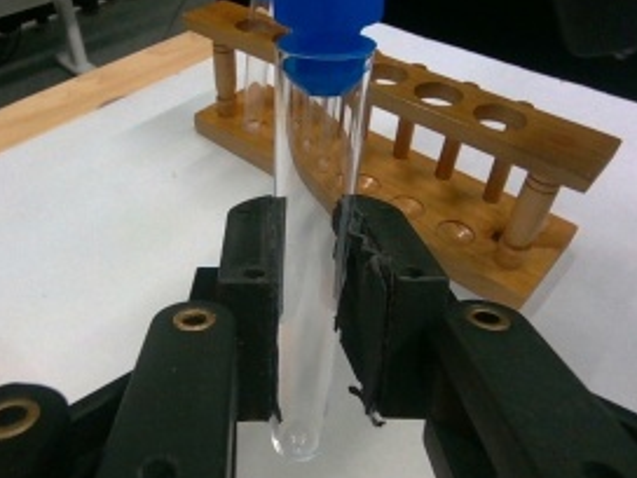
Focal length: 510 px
### Need depth of pixel (x=78, y=52) from the camera.
(1) 801 millimeters
(2) 3251 millimeters
(3) 1613 millimeters
(4) 397 millimeters
3

### At what distance from the camera does pixel (x=211, y=340) appear?
(1) 124 millimeters
(2) 66 millimeters
2

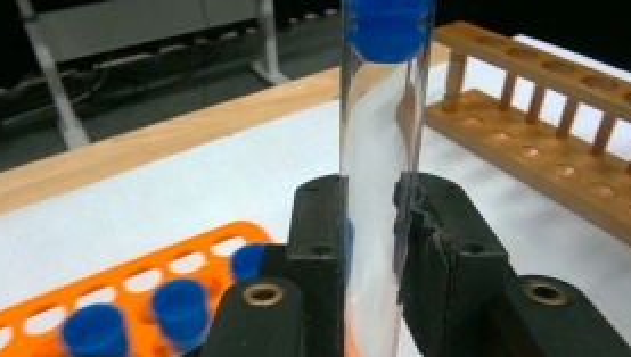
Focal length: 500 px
### Need depth of the capped test tube seen at (x=374, y=210) from the camera.
(1) 164 millimeters
(2) 112 millimeters
(3) 77 millimeters
3

### At what distance from the camera does pixel (x=463, y=214) appear?
(1) 85 millimeters
(2) 41 millimeters
1

